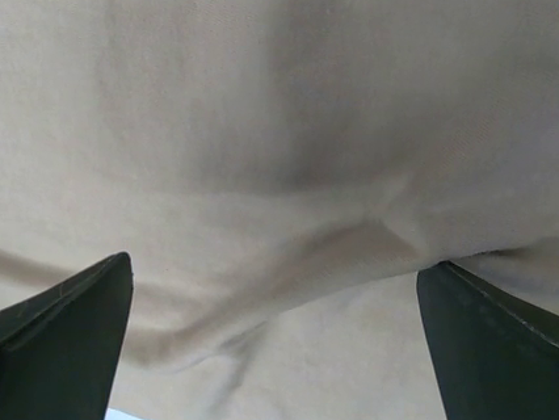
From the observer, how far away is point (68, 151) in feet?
0.573

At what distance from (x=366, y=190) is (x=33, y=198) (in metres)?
0.129

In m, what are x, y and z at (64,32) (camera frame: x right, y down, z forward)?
(-0.061, -0.051, 0.145)

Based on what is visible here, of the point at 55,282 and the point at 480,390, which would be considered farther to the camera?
the point at 55,282

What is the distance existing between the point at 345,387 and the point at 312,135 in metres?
0.116

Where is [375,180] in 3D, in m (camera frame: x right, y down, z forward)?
(0.027, -0.008, 0.143)

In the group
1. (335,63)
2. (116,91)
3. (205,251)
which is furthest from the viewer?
(205,251)

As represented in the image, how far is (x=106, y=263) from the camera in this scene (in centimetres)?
13.3

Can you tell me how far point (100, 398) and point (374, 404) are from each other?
12.4 cm

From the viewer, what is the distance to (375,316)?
17.8cm

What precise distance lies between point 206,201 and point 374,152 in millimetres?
59

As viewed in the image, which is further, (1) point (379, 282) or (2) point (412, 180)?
(1) point (379, 282)

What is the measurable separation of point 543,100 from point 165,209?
0.390 ft

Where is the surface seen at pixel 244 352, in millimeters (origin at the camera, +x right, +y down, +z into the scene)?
(-15, 59, 216)

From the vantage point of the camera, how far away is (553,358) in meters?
0.076

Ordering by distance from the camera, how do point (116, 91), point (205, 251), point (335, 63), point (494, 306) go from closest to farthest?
point (494, 306) < point (335, 63) < point (116, 91) < point (205, 251)

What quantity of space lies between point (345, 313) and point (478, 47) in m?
0.101

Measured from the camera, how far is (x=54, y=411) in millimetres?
97

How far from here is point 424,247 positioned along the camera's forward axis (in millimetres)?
150

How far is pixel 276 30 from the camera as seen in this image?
126mm

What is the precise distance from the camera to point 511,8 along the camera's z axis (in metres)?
0.107

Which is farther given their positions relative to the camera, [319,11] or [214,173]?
[214,173]

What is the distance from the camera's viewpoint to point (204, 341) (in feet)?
0.719
